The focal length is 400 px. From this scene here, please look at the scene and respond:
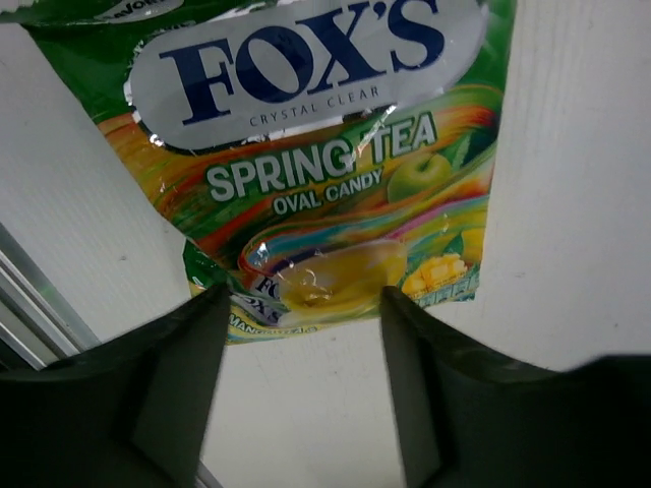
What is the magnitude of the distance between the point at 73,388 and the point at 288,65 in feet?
0.296

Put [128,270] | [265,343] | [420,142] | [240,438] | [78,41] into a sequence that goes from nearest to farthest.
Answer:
[78,41], [420,142], [128,270], [265,343], [240,438]

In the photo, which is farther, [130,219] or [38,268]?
[38,268]

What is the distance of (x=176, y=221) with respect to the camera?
0.424ft

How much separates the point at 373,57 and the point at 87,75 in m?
0.077

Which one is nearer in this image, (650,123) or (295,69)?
(295,69)

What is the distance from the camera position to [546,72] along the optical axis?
0.443 ft

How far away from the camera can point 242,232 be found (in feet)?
0.428

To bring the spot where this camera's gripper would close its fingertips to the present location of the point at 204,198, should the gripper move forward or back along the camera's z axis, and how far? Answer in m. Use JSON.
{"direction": "back", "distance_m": 0.025}

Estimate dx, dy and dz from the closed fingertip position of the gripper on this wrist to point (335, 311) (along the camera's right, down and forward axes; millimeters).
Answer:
(12, 7, 2)

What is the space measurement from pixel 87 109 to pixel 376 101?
0.082 metres

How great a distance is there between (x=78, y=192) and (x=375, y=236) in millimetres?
128

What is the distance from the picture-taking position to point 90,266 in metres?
0.196

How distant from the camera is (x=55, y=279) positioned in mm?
203

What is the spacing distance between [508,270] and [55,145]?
0.206 meters

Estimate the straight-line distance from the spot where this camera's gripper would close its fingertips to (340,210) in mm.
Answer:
38

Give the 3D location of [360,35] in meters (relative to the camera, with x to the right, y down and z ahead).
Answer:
(0.011, -0.057, 0.105)

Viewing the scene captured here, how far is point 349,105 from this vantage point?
0.369 ft

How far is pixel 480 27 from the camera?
0.356 ft

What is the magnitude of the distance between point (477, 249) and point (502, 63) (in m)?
0.073

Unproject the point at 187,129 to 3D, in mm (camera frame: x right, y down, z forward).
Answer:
(-37, -34, 114)

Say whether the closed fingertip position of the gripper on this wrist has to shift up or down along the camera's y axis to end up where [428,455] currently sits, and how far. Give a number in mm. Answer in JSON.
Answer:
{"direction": "down", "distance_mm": 28}

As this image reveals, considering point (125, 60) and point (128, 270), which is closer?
point (125, 60)

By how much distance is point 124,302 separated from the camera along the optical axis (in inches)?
8.37

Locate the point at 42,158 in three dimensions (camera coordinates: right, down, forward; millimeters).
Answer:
(-111, -36, 159)

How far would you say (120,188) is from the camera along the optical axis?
0.168m

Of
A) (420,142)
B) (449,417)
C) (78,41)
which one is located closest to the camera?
(449,417)
